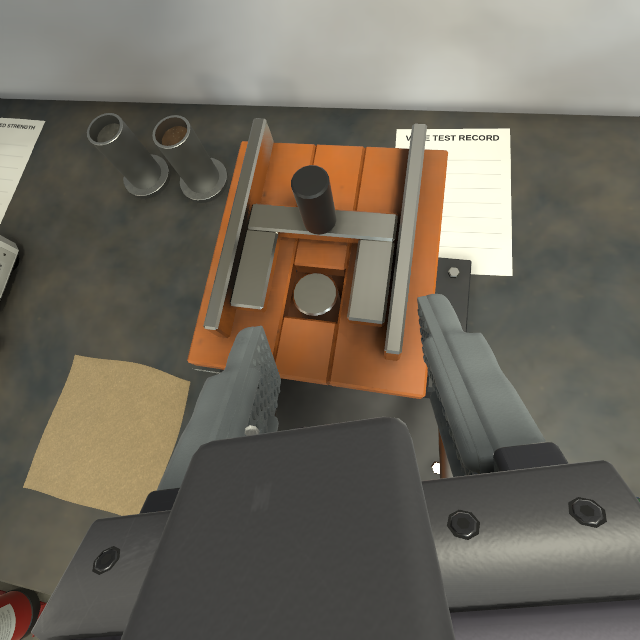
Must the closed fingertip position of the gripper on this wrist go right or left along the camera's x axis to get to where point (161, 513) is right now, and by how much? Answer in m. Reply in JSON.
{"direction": "left", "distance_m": 0.040}

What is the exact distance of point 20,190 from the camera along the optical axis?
0.61m

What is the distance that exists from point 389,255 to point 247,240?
0.10m

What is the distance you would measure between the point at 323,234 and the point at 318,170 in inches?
1.88

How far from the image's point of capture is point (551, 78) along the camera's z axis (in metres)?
0.48

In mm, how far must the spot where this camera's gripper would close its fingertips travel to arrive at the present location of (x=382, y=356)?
104

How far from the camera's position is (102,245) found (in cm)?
56.7

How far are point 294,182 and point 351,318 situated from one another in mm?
86

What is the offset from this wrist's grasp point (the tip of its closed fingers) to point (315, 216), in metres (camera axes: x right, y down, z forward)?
(-0.012, -0.070, 0.081)

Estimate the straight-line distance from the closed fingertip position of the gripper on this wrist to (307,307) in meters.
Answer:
0.12

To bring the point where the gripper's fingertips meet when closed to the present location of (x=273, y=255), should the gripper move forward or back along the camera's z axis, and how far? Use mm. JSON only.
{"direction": "forward", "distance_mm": 106}

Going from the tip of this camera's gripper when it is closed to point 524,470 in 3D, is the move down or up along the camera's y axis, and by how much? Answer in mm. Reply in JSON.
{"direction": "down", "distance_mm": 17}

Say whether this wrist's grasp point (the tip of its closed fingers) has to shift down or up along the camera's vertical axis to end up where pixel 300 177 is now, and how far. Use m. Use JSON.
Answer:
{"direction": "up", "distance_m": 0.088}

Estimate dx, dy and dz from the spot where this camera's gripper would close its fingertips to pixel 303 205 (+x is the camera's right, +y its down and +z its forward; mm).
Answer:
(-19, -74, 72)

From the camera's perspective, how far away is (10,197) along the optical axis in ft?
2.01

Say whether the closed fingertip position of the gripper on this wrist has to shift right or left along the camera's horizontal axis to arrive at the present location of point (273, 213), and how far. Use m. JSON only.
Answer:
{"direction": "left", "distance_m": 0.041}

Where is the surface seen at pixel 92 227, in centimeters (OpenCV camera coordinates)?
(-32.9, -13.4, 57.8)

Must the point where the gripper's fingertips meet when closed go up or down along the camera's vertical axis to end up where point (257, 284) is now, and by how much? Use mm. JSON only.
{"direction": "up", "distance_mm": 31}

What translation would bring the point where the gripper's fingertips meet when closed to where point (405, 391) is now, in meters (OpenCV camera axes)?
(0.043, 0.036, 0.090)

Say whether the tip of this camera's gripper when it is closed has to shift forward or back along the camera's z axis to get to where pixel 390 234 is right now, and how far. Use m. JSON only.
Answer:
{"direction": "forward", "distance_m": 0.097}
